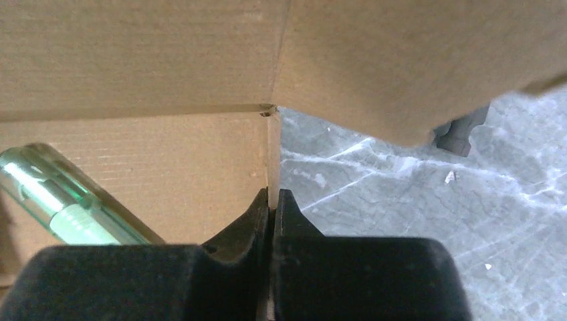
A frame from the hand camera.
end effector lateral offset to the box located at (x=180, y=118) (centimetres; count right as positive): -5
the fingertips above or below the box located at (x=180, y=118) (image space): below
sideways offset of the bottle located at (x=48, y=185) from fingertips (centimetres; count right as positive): -11
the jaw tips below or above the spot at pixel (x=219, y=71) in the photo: below
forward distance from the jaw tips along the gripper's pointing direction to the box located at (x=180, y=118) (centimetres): 3
